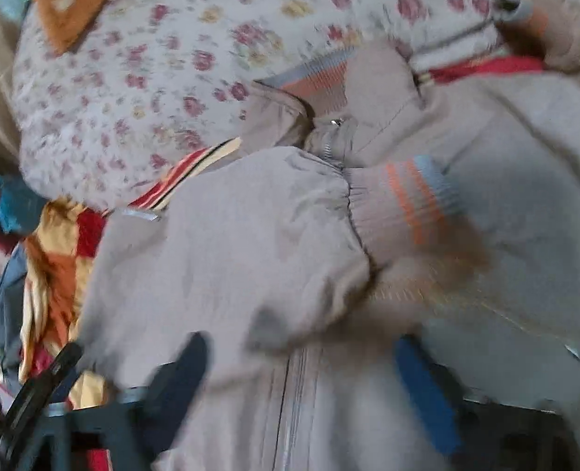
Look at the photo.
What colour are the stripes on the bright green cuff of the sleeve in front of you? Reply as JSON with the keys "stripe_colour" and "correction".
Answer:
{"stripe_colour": "orange", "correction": "The cuff is not bright green; it is greyish with a blue edge."}
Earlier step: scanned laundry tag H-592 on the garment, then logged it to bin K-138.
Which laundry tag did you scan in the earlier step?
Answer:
Tag H-592
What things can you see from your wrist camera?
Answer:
I can see a light-coloured zip-up garment with a striped cuff, a floral-patterned fabric, some colourful cloth on the left, and dark blurry gripper parts at the bottom.
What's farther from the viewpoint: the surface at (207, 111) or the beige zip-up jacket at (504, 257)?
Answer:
the surface at (207, 111)
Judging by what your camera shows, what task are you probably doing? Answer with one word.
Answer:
Folding
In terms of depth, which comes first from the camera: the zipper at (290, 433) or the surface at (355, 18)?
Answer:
the zipper at (290, 433)
